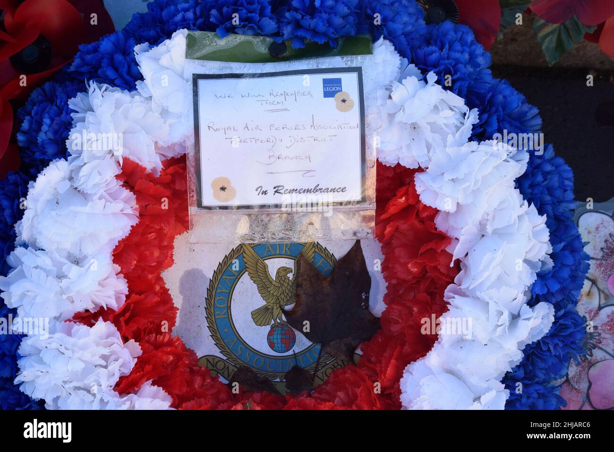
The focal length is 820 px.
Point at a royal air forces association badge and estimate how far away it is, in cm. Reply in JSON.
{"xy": [263, 312], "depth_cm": 57.0}
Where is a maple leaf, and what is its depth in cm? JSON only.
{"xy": [335, 304], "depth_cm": 56.5}
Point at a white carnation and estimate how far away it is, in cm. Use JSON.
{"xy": [75, 366], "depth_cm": 49.4}
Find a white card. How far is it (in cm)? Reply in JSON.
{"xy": [279, 138], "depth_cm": 52.0}
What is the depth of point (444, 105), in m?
0.513
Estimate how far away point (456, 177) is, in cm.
50.7
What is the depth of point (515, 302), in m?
0.506
